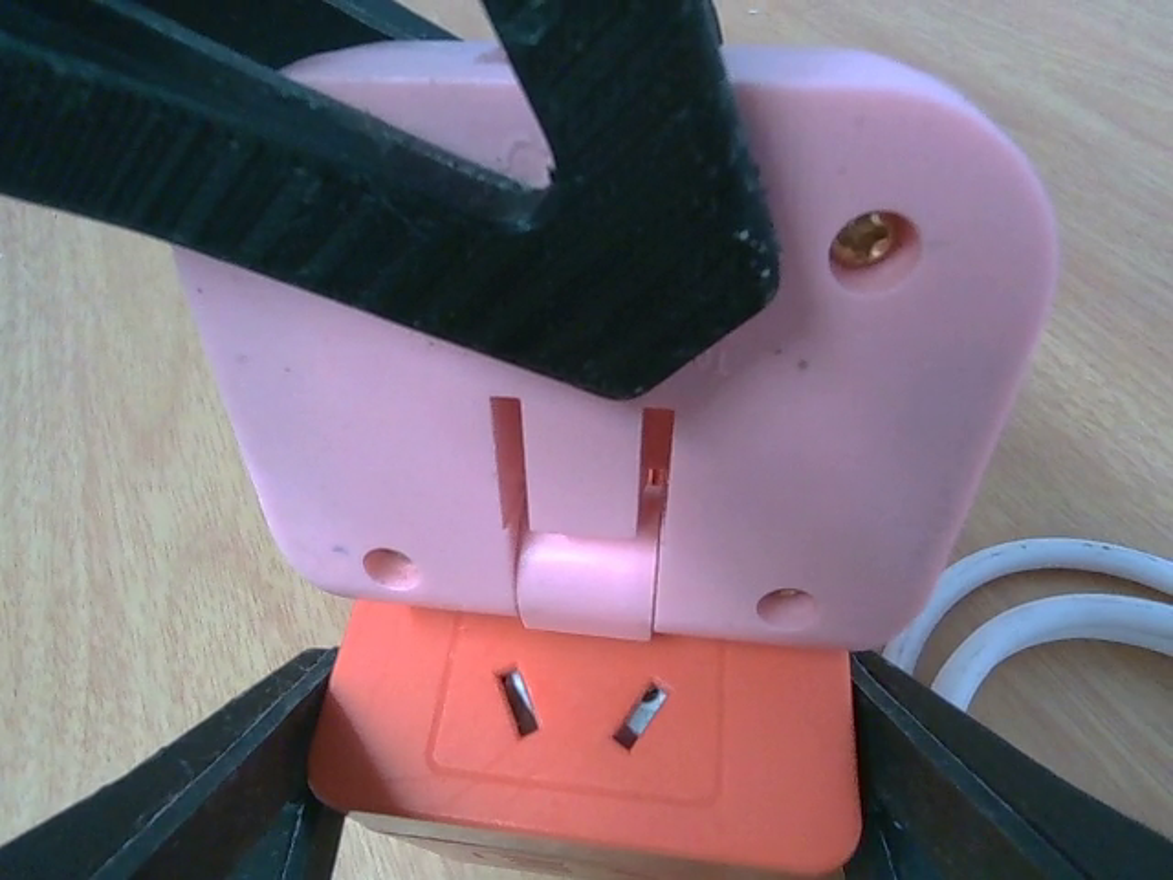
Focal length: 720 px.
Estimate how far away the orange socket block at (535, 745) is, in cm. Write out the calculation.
Actual span ≈ 5.7 cm
Edge pixels: (320, 723), (855, 779)
Span in pixels = √((855 - 320)² + (779 - 723)²) = 538 px
Depth = focal length × actual span / span in pixels = 720 × 5.7 / 538 = 7.6 cm
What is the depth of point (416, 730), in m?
0.077
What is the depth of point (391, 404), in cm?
6.1
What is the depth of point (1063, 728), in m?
0.151
